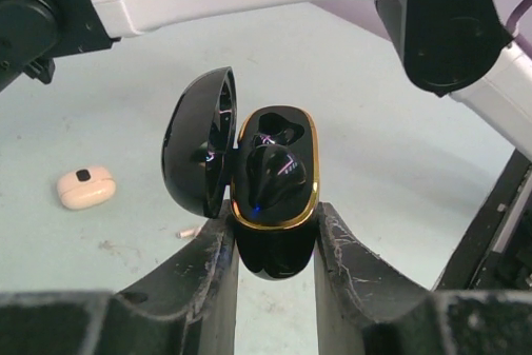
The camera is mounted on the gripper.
Do you know how wide the black earbud located at (274, 168) is? Answer: 0.015m
Tell me the distance from the camera to the black earbud located at (274, 168). Answer: 0.116m
